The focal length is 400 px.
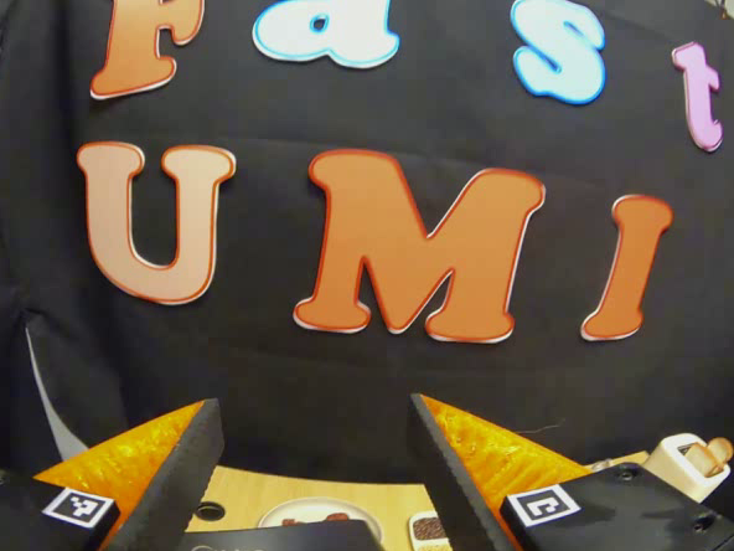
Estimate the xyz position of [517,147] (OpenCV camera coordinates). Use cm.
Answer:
(23.5, -21.1, 54.3)

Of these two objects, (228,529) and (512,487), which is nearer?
(512,487)

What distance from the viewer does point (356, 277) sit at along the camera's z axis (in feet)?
1.949

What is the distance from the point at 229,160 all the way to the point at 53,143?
436 millimetres

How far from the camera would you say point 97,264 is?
63.4 centimetres

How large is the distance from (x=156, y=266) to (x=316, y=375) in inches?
13.70

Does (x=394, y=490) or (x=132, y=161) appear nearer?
(x=132, y=161)

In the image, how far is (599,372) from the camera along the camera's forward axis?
2.218ft

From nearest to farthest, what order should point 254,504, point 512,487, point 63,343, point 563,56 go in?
point 512,487
point 563,56
point 254,504
point 63,343

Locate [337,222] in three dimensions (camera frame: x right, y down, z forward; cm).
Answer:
(-4.2, -8.7, 57.1)

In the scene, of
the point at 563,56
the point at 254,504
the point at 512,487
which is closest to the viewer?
the point at 512,487

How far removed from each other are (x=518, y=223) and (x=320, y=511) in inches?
25.46

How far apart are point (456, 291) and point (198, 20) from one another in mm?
669

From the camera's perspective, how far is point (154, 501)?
78 millimetres

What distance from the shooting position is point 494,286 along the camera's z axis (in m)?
0.602

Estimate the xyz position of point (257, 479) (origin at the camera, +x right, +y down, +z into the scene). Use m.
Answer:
(-0.198, 0.472, 0.680)

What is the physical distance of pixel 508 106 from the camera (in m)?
0.526

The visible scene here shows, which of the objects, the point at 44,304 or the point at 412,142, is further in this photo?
the point at 44,304

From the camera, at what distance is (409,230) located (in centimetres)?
57.3

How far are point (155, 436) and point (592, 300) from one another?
27.69 inches

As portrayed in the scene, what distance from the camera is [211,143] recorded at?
1.805 feet

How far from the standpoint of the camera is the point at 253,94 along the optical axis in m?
0.526

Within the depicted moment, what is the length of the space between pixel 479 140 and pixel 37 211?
85.6cm
